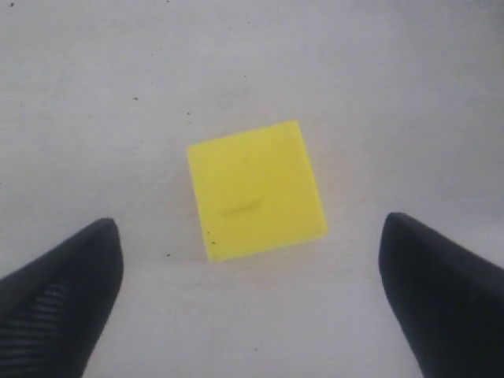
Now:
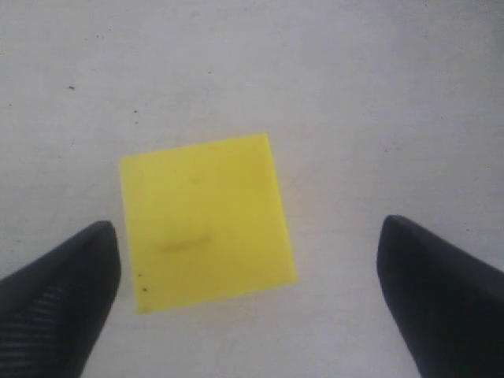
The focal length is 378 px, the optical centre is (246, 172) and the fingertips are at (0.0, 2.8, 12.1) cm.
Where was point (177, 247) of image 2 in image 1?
[235, 212]
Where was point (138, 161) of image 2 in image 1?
[201, 149]
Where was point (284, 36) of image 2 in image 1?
[306, 39]
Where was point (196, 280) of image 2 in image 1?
[251, 235]
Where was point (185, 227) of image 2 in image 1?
[241, 197]
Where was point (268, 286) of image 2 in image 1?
[306, 238]
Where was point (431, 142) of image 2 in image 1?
[440, 122]
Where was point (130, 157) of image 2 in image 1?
[195, 147]
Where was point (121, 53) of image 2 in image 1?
[172, 67]
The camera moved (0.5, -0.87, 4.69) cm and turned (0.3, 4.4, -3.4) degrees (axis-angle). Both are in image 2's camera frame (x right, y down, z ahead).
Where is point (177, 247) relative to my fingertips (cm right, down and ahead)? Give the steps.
Match in image 1: (235, 212)
Lens distortion: small
With the camera's turn undone = (235, 212) rotated by (-0.3, -4.4, 3.4) degrees = (203, 213)
Parallax in y = 213 - 247 = -34 px
Pixels from centre = 213 - 172 = 41 px
Depth = (focal length × move down - pixels from centre × move ahead) / parallax = (378 × (-0.87) - 41 × 4.69) / (-34) = (-328.86 - 192.29) / (-34) = -521.15 / (-34) = 15.3 cm
Right of the camera = (x - centre x) × depth / focal length = (177 - 246) × 15.3 / 378 = -2.8 cm
Down from the camera = (y - centre y) × depth / focal length = (247 - 172) × 15.3 / 378 = 3.0 cm
Offset = (right, down, depth) - fingertips = (-2.8, 3.0, 15.3) - (0.0, 2.8, 12.1) = (-2.8, 0.2, 3.2) cm
If I closed now, would that point be between the fingertips? no
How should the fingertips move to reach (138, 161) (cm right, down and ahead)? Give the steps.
Match in image 1: (201, 149)
Lens distortion: small
With the camera's turn undone = (201, 149) rotated by (-0.3, -4.4, 3.4) degrees = (173, 147)
Parallax in x = 173 - 138 = 35 px
Pixels from centre = 173 - 246 = -73 px
Depth = (focal length × move right - pixels from centre × move ahead) / parallax = (378 × 0.5 - (-73) × 4.69) / 35 = (189 - (-342.37)) / 35 = 531.37 / 35 = 15.2 cm
Right of the camera = (x - centre x) × depth / focal length = (138 - 246) × 15.2 / 378 = -4.3 cm
Down from the camera = (y - centre y) × depth / focal length = (161 - 172) × 15.2 / 378 = -0.4 cm
Offset = (right, down, depth) - fingertips = (-4.3, -0.4, 15.2) - (0.0, 2.8, 12.1) = (-4.3, -3.2, 3.1) cm
If I closed now, would that point be between the fingertips? no
